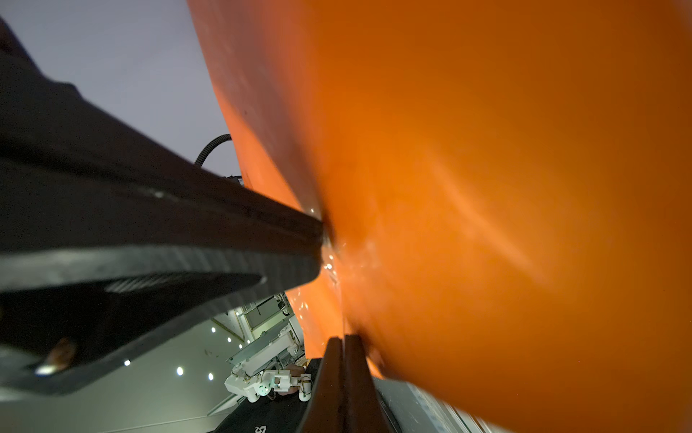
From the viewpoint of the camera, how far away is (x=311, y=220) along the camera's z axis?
65mm

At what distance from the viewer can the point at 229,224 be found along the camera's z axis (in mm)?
52

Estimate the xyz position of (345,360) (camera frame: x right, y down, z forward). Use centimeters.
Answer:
(0.1, 4.6, 8.0)

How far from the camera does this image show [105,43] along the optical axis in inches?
15.23

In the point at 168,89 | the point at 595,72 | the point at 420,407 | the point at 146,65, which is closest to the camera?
the point at 595,72

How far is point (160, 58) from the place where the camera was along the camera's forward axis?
1.435ft

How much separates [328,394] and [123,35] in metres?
0.568

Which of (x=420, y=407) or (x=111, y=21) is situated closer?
(x=420, y=407)

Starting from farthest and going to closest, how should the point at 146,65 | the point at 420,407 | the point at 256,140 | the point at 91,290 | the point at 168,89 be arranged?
the point at 168,89
the point at 146,65
the point at 420,407
the point at 256,140
the point at 91,290

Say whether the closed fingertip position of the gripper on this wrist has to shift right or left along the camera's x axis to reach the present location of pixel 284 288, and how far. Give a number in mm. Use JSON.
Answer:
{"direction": "left", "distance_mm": 17}

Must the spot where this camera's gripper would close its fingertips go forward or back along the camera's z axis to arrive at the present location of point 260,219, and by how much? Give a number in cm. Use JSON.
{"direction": "back", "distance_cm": 3.8}

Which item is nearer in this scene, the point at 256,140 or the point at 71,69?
the point at 256,140

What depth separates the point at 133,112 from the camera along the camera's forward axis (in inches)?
18.62

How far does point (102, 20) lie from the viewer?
1.208 ft

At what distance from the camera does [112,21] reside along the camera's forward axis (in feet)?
1.224

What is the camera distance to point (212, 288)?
0.068 meters

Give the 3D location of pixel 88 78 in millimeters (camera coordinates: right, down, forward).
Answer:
(-422, -206, 404)

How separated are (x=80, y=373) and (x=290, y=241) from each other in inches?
2.51

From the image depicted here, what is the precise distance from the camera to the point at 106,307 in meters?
0.066

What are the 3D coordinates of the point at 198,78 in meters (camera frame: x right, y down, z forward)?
(-0.292, -0.250, 0.493)

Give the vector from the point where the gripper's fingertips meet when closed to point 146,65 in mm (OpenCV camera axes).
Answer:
(-351, -293, 339)

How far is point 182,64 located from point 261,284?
1.834ft

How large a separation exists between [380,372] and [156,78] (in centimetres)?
58.7

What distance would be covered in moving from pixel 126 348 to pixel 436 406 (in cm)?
31.4

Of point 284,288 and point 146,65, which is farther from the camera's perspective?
point 146,65

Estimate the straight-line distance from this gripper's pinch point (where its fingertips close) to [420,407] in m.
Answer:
0.312
